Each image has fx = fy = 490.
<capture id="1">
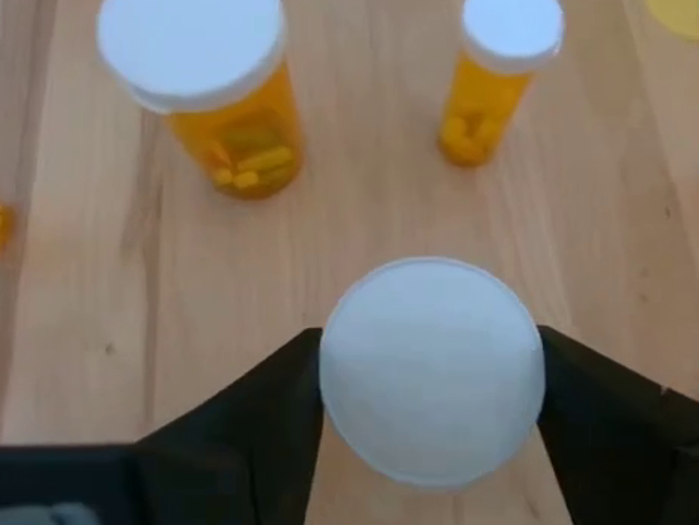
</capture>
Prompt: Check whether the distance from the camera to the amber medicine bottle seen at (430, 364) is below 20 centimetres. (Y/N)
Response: Y

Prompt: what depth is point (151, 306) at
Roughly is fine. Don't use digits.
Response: seventeen centimetres

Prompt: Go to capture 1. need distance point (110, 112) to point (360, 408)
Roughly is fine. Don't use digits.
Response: sixteen centimetres

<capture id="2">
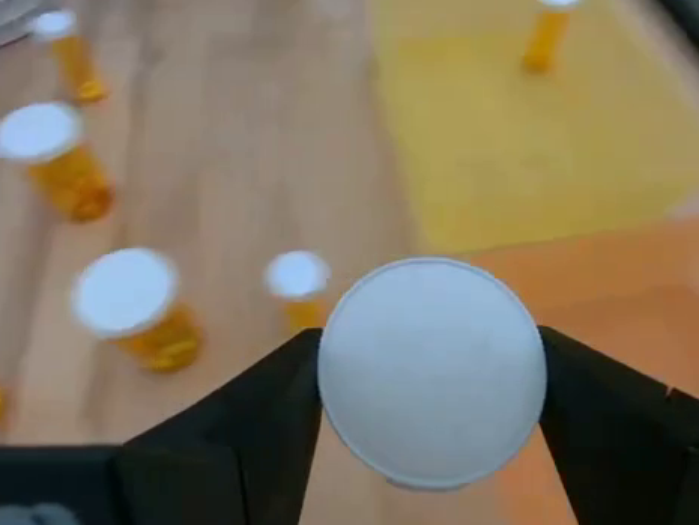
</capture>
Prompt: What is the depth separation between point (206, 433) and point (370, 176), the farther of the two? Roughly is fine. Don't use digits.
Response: twenty-nine centimetres

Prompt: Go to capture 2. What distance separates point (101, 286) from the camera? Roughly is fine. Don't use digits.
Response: twenty-three centimetres

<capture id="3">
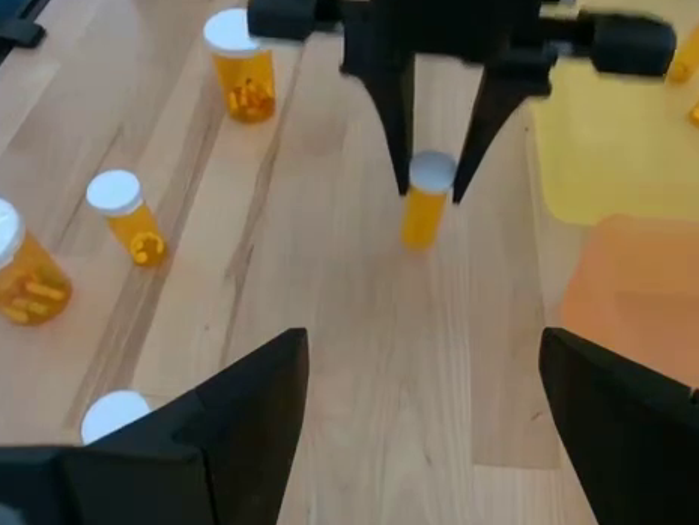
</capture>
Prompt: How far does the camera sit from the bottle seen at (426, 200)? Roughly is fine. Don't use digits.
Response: twenty-seven centimetres

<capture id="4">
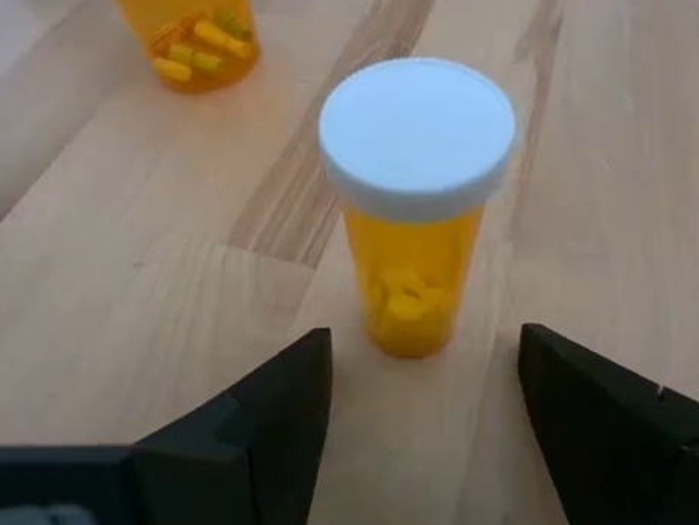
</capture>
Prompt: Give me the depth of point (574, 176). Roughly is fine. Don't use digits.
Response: thirteen centimetres

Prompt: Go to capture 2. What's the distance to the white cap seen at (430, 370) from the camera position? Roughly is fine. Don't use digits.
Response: nine centimetres

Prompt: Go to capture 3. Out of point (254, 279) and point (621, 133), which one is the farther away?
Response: point (621, 133)

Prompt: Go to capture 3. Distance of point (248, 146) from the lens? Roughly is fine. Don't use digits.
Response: thirty-six centimetres

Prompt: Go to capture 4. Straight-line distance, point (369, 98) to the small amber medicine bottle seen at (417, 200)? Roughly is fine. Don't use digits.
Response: two centimetres

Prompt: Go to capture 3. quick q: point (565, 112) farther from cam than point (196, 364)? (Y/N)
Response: Y

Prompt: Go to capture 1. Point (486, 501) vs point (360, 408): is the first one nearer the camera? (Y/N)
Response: N

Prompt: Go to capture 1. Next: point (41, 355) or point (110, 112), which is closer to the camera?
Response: point (41, 355)

